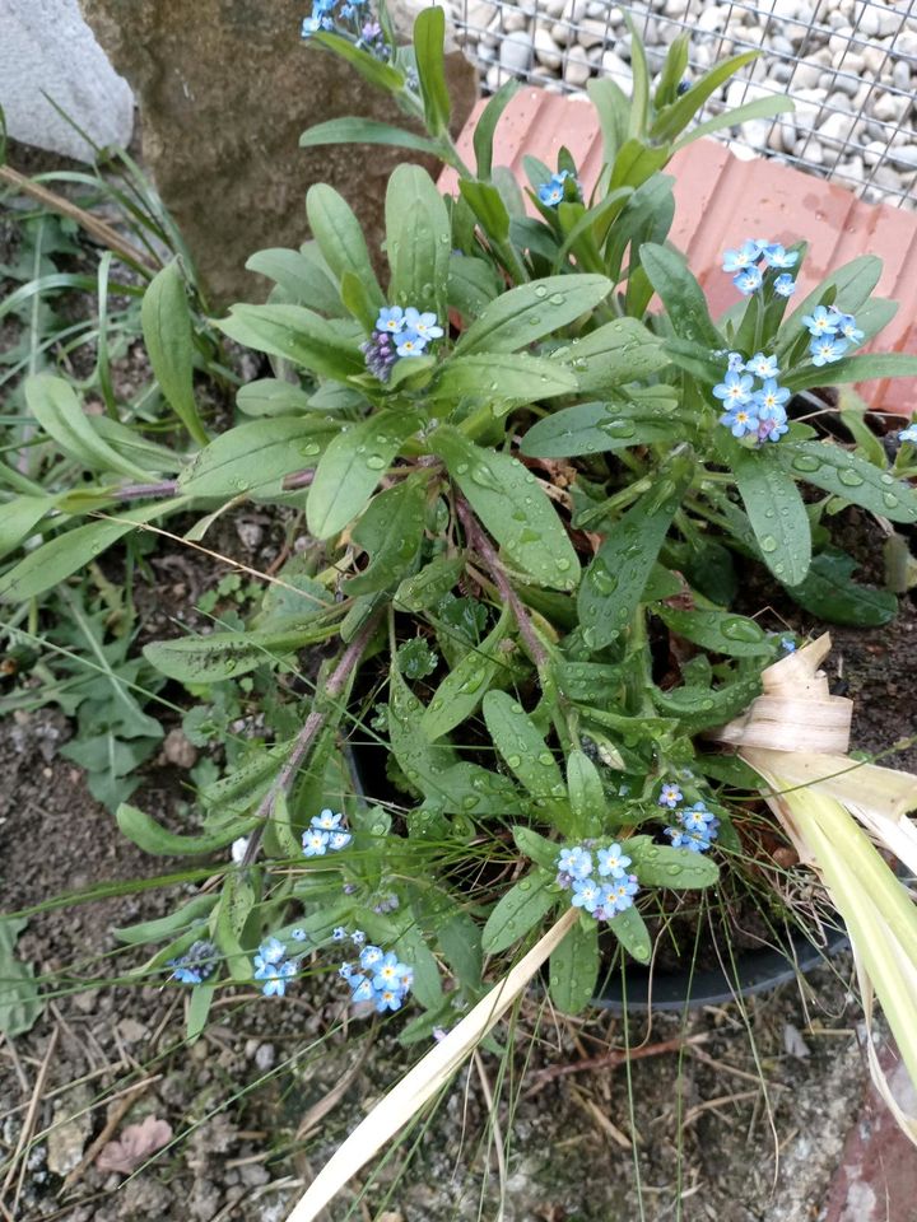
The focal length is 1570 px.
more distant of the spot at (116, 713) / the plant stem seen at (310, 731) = spot at (116, 713)
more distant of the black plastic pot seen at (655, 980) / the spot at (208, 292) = spot at (208, 292)
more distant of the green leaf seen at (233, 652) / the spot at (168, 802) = spot at (168, 802)
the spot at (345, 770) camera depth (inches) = 20
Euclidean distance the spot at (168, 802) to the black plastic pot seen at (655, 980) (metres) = 0.21
